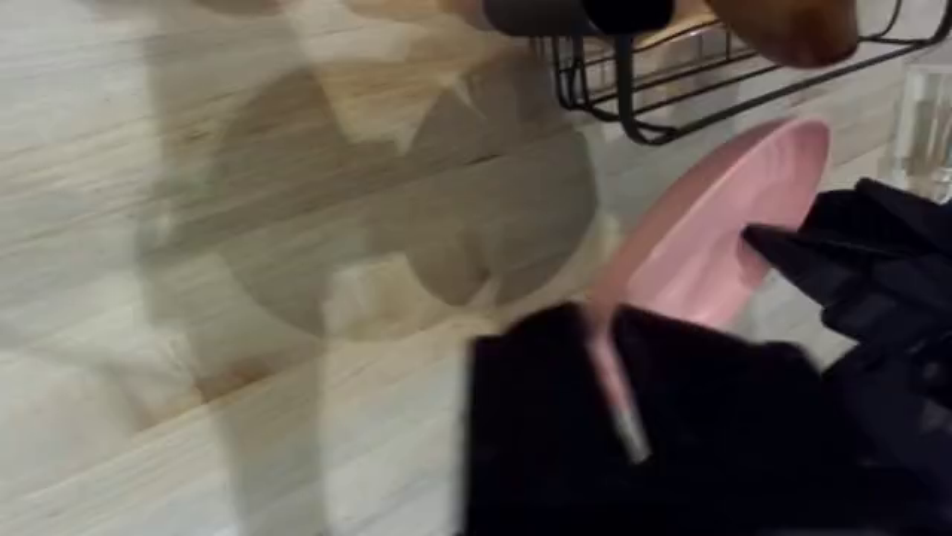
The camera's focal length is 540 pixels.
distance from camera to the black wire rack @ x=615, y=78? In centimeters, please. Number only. 40.3
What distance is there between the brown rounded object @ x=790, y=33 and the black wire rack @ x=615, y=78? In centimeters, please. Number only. 27.7
